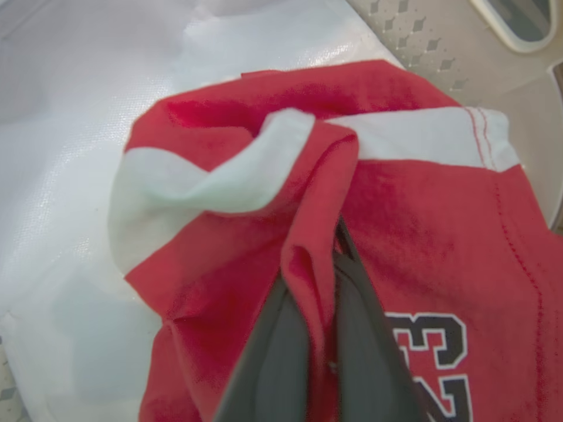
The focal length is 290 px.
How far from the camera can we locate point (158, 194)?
0.08 metres

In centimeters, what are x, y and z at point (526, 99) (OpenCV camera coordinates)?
(10.8, -5.0, 11.1)

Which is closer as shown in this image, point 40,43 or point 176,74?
point 40,43

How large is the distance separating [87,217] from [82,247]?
0.057 feet

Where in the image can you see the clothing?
(437, 223)

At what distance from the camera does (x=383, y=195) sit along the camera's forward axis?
0.310ft

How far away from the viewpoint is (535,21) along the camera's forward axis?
0.10 metres

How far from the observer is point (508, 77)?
113mm

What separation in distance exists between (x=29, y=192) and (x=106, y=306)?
0.07 metres

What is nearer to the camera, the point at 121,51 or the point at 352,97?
the point at 352,97

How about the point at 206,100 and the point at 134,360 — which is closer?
the point at 206,100

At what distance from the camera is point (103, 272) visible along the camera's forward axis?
0.17 m

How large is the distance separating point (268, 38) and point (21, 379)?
226 millimetres

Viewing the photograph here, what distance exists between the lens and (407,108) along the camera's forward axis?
10.6 centimetres

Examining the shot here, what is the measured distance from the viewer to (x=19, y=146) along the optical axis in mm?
146

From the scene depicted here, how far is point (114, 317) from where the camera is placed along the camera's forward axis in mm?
165

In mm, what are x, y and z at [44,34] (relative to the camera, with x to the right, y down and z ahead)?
(-105, -79, 129)

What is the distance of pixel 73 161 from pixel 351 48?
168 millimetres
